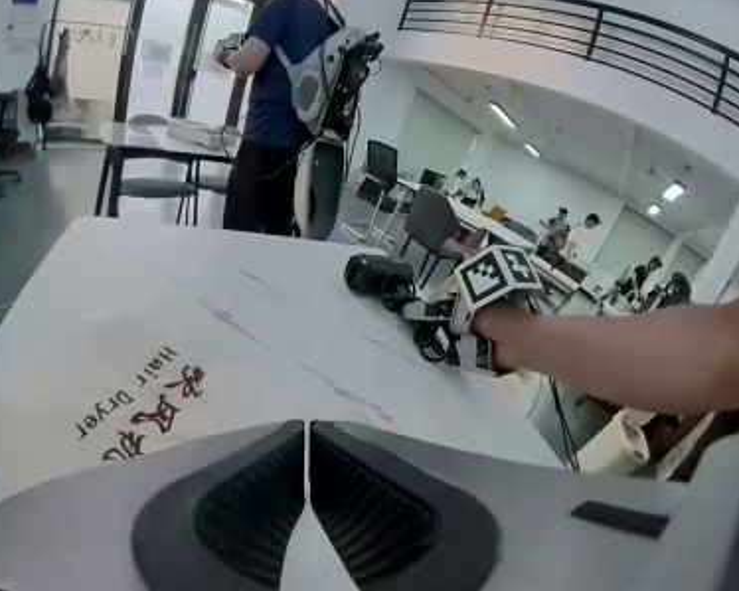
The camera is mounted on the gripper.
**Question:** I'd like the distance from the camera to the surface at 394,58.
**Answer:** 4.22 m

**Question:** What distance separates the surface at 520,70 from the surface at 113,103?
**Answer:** 5.14 m

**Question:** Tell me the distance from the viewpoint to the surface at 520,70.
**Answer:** 3.13 m

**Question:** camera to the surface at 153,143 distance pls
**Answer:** 1.02 m

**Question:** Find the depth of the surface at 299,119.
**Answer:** 0.98 m

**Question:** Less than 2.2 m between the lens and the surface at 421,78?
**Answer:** no

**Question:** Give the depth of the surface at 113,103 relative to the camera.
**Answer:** 2.36 m

